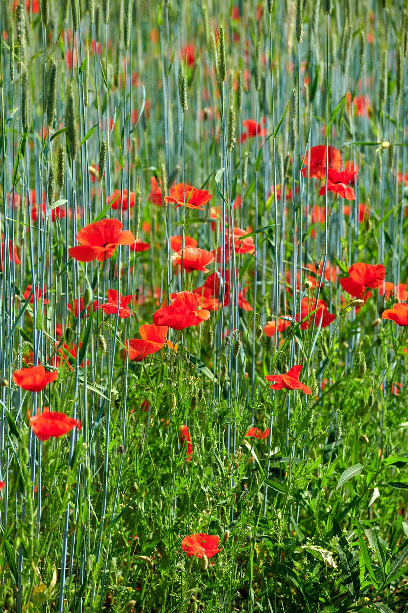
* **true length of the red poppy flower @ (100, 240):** 7.6 cm.
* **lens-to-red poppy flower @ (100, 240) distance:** 98.5 cm.
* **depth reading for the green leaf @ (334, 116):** 109.9 cm.
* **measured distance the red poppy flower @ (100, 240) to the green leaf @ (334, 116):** 35.9 cm.
